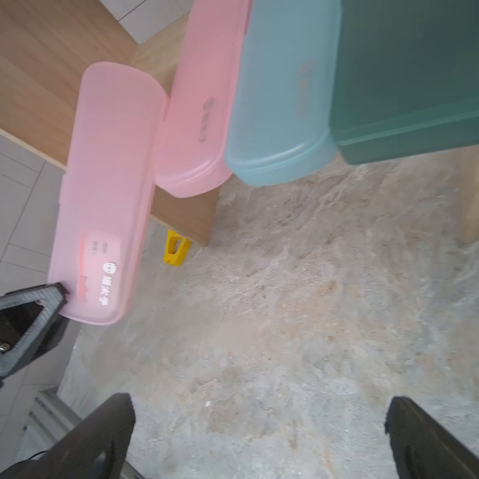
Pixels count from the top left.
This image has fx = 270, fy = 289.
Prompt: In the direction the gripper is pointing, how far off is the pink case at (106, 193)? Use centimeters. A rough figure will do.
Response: approx. 17 cm

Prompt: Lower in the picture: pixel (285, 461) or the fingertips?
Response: pixel (285, 461)

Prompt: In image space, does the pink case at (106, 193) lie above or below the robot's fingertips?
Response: above

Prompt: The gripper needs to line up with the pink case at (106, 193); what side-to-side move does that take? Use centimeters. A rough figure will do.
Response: left 14 cm

